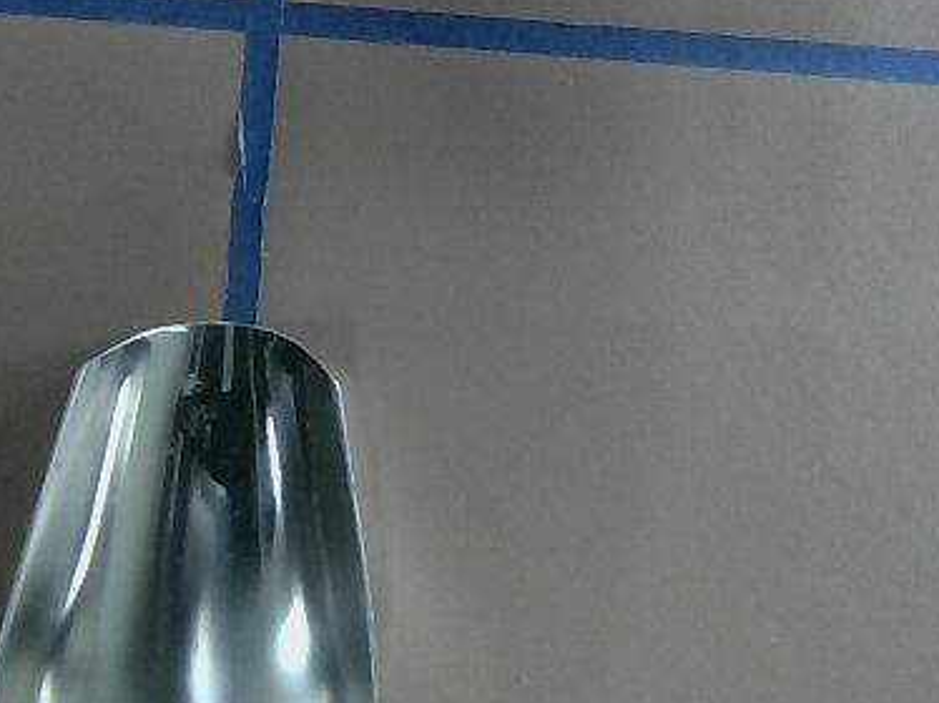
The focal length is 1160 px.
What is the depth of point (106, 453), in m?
0.313
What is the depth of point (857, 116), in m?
0.345
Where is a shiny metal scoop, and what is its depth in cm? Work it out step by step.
Location: (182, 696)
Edge pixels: (16, 586), (365, 586)
Apparent span = 365 - 16 = 349 px
Real span ≈ 9.1 cm
Distance = focal length · real span / apparent span = 1160 · 9.1 / 349 = 30.2 cm
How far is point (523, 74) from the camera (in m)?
0.341
